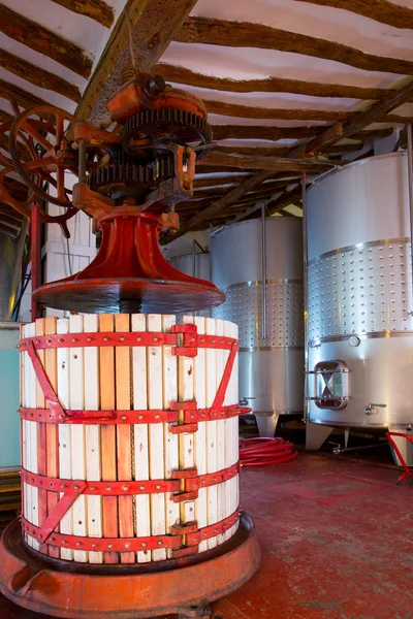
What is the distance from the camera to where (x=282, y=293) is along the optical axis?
739cm

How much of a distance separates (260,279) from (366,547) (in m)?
4.78

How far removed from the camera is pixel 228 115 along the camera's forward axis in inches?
235

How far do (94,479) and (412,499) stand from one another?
2.92m

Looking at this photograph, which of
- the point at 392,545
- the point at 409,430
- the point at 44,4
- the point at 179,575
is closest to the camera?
the point at 179,575

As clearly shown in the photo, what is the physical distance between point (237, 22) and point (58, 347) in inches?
139

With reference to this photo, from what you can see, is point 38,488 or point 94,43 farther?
point 94,43

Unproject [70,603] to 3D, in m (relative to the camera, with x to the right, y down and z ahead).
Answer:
(-0.61, 1.33, 2.29)

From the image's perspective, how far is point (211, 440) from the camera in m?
2.68

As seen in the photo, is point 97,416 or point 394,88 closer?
point 97,416

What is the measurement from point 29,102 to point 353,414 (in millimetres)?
5229

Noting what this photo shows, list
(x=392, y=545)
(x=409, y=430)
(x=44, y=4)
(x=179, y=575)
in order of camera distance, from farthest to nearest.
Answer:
(x=409, y=430)
(x=44, y=4)
(x=392, y=545)
(x=179, y=575)

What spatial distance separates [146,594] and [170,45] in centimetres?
450

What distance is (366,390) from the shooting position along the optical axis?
5.48 m

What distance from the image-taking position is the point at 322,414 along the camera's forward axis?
6.03 metres

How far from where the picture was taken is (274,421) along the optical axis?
281 inches

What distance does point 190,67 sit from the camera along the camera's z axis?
17.1 ft

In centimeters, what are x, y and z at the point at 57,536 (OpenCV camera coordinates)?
(-73, 112, 249)

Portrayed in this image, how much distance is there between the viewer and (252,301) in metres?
7.52

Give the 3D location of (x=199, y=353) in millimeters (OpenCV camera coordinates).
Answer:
(-35, 228, 2637)

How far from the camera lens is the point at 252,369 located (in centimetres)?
731

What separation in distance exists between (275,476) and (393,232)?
2.86 m

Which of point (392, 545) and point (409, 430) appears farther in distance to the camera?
point (409, 430)
